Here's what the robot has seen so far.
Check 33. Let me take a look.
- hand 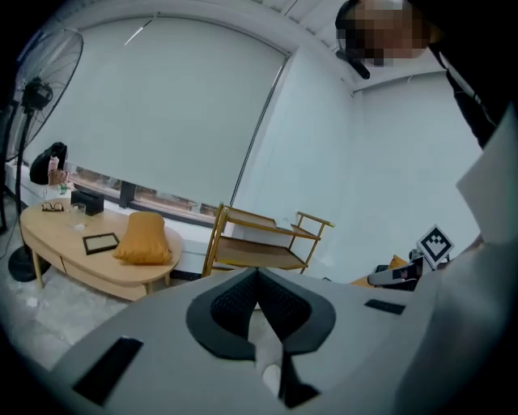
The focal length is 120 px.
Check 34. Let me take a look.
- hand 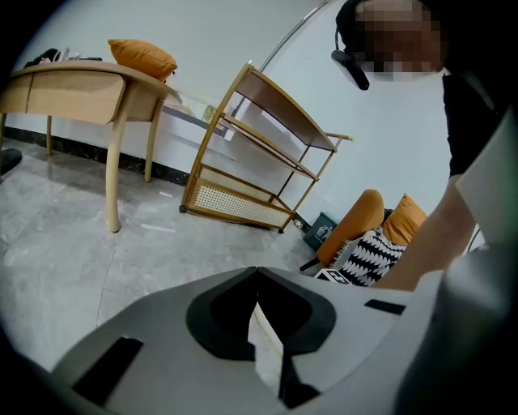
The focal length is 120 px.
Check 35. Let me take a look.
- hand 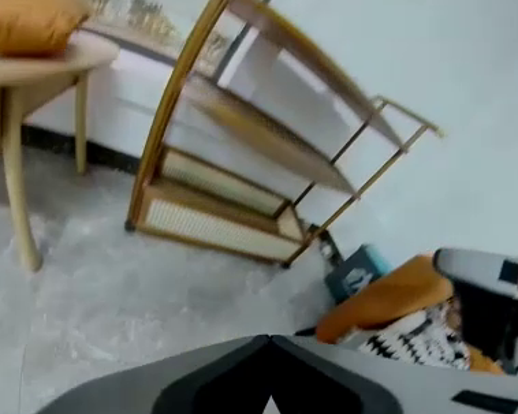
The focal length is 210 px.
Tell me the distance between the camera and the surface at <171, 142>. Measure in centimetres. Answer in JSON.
{"estimate_cm": 74.6}

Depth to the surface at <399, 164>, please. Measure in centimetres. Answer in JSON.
{"estimate_cm": 103.1}

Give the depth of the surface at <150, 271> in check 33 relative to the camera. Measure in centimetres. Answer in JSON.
{"estimate_cm": 30.8}

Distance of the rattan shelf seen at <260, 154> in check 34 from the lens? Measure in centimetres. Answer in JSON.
{"estimate_cm": 80.8}

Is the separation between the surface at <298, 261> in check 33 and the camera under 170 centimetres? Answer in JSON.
{"estimate": true}

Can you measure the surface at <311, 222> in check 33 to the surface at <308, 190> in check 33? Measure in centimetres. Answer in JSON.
{"estimate_cm": 33.2}

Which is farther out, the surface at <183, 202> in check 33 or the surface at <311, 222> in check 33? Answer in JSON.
{"estimate": "surface at <311, 222> in check 33"}

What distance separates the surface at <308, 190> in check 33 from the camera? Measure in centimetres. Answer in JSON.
{"estimate_cm": 105.1}

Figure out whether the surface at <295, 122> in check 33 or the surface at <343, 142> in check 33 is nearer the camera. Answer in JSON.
{"estimate": "surface at <295, 122> in check 33"}

